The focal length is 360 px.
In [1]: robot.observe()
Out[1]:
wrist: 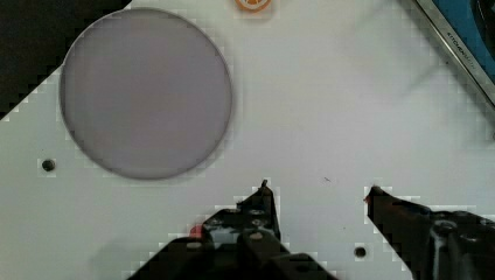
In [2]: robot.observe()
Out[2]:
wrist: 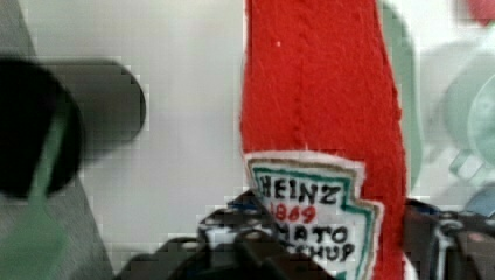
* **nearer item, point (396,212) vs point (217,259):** point (217,259)
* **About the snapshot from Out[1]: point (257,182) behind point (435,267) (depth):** 408mm
